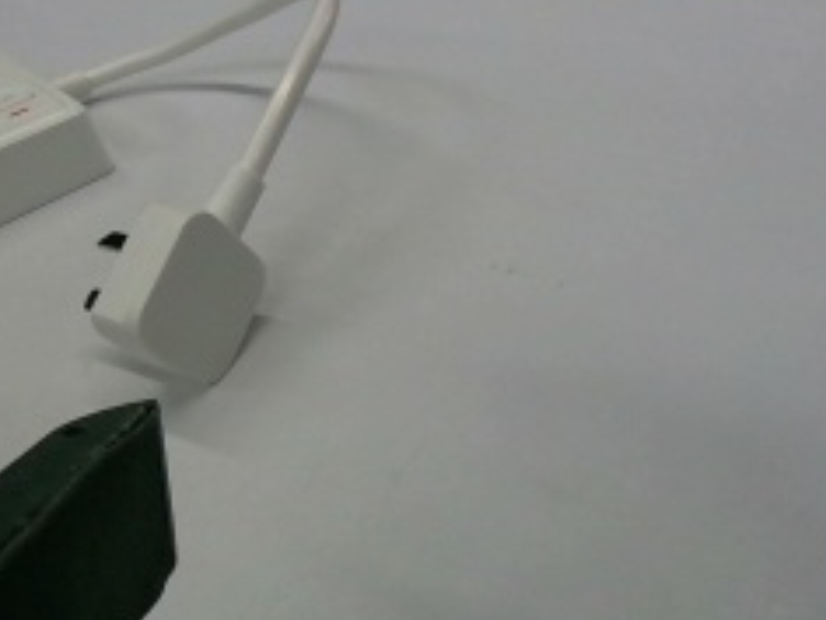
Prompt: Would panning the wrist camera slightly left bring the plug nearer the image centre? Return JSON.
Response: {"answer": "yes"}

Prompt: If you ran np.flipud on the photo, which side would the plug appear on, left or right? Return JSON.
Response: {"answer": "left"}

